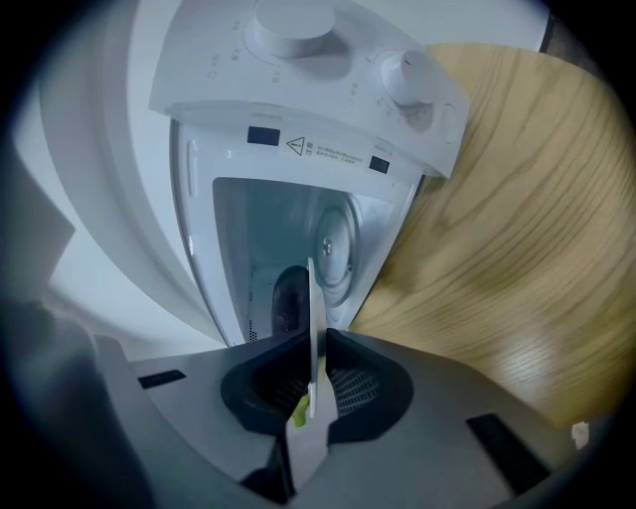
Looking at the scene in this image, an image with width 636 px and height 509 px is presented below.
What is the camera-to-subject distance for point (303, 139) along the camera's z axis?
0.098m

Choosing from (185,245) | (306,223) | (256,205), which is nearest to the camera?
(185,245)

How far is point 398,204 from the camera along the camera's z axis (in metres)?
0.161

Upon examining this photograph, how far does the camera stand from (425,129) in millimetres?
84

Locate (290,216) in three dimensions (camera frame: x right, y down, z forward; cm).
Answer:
(-8.1, -10.4, 39.9)

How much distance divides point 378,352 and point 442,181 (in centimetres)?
19.0

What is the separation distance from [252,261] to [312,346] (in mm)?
383

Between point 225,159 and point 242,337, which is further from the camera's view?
point 242,337

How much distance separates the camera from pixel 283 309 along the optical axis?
0.127 meters

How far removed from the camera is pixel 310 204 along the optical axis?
39.5 centimetres

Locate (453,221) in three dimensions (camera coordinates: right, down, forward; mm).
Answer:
(147, -36, 132)

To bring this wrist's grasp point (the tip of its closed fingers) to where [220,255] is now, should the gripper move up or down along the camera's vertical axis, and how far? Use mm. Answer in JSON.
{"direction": "up", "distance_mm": 51}

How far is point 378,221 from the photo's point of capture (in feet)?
0.616

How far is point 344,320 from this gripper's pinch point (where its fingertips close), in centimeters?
21.7

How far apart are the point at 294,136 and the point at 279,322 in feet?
0.502

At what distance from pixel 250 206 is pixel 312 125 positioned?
303 millimetres

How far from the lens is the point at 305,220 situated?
420mm

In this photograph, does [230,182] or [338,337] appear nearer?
[338,337]

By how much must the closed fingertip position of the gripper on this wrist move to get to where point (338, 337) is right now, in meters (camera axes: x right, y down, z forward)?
(0.019, 0.003, -0.013)

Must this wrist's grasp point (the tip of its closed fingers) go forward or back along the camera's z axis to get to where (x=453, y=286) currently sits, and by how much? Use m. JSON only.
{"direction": "forward", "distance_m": 0.027}

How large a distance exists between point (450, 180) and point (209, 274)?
0.923 feet

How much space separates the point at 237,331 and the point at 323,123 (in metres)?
0.264

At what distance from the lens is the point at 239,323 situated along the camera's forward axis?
196 mm

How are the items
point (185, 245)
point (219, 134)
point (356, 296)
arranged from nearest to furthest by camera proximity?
point (219, 134) < point (185, 245) < point (356, 296)

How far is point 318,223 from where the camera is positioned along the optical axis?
376 millimetres

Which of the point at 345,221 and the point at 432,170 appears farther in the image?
the point at 345,221

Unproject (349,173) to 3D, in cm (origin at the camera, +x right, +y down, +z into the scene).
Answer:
(2.6, -7.2, 12.4)
